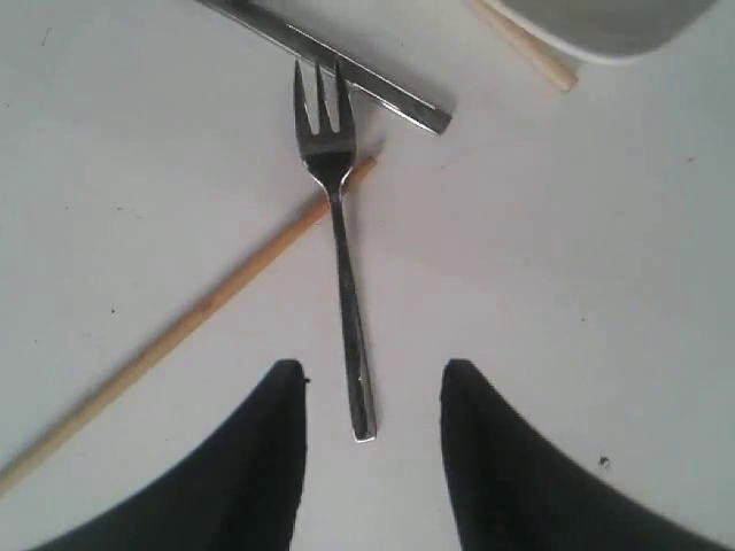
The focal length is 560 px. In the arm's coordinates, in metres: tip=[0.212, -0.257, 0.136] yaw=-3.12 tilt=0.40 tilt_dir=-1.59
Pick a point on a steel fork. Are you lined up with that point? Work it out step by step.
Steel fork: pixel (327, 149)
Going straight down, the gripper lands at: (364, 337)
Gap right in the image: about -0.015 m
Gap up in the image: about 0.075 m
Image right, in the arm's axes = (cos(yaw), sin(yaw)) = (cos(-3.12), sin(-3.12)) = (-1.000, -0.022)
Image up, in the arm's axes = (-sin(yaw), cos(yaw)) = (0.022, -1.000)
Move = gap right * image right + gap up * image up = -0.015 * (-1.000, -0.022) + 0.075 * (0.022, -1.000) = (0.017, -0.075) m
New position = tip + move = (0.212, -0.257) + (0.017, -0.075) = (0.229, -0.332) m
Distance to move = sqrt(0.017^2 + (-0.075)^2) = 0.077 m
Lined up (within 0.02 m)? 0.077 >= 0.02, so no
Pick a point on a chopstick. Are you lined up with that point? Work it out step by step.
Chopstick: pixel (246, 272)
Going straight down, the gripper lands at: (364, 337)
Gap right in the image: about -0.048 m
Gap up in the image: about 0.027 m
Image right, in the arm's axes = (cos(yaw), sin(yaw)) = (cos(-3.12), sin(-3.12)) = (-1.000, -0.022)
Image up, in the arm's axes = (-sin(yaw), cos(yaw)) = (0.022, -1.000)
Move = gap right * image right + gap up * image up = -0.048 * (-1.000, -0.022) + 0.027 * (0.022, -1.000) = (0.049, -0.026) m
New position = tip + move = (0.212, -0.257) + (0.049, -0.026) = (0.261, -0.283) m
Distance to move = sqrt(0.049^2 + (-0.026)^2) = 0.055 m
Lined up (within 0.02 m)? 0.055 >= 0.02, so no
